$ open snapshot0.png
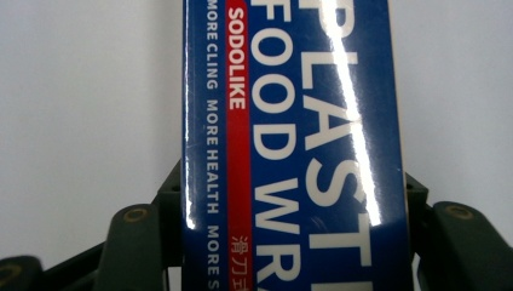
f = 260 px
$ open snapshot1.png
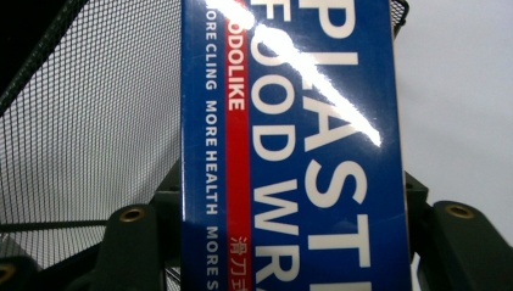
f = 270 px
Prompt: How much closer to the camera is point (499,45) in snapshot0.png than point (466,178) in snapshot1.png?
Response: 10.3 cm

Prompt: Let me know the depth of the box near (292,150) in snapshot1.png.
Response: 6.5 cm

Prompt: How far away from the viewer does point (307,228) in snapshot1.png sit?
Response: 6.4 cm

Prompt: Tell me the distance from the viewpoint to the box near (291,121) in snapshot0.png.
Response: 5.4 cm

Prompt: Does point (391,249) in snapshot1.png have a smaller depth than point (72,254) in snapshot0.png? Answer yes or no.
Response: Yes

